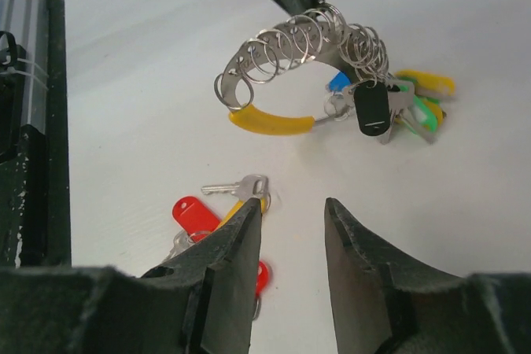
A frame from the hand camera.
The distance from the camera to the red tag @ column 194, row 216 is 25.1cm.
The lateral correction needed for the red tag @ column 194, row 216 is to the left.
